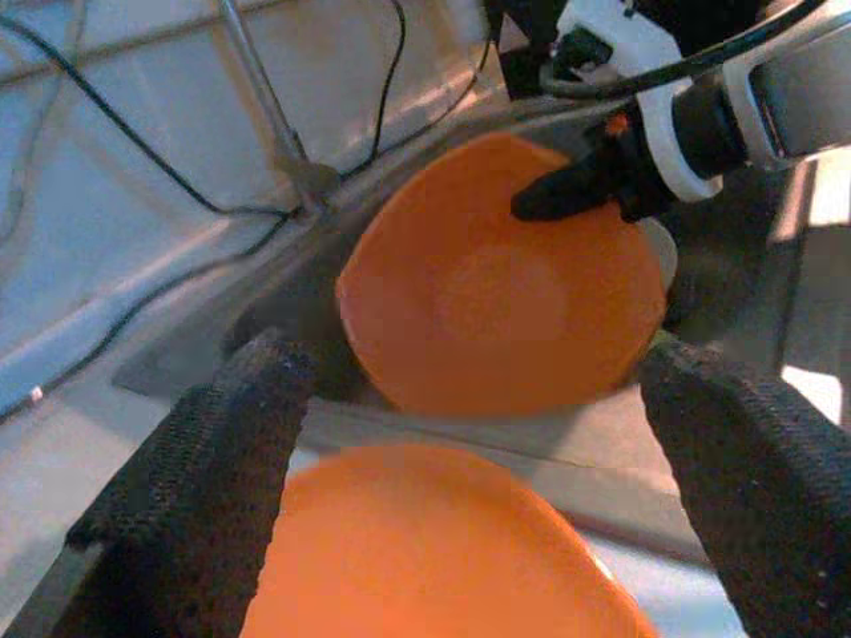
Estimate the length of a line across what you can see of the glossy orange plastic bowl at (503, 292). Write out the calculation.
Real size ≈ 17.2 cm
Edge pixels: (394, 402), (582, 214)
Size in the image = √((582 − 394)² + (402 − 214)²) = 266 px
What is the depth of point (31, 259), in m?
0.42
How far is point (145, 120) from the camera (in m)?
0.47
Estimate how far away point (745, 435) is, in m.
0.07
